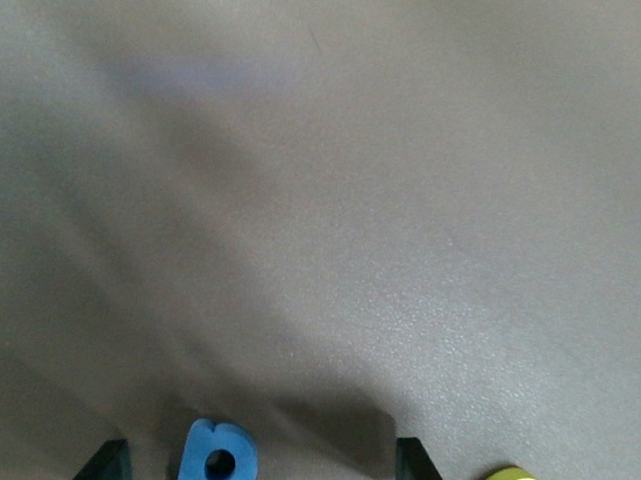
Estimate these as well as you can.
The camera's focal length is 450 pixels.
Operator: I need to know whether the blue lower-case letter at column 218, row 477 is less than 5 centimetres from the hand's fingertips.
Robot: yes
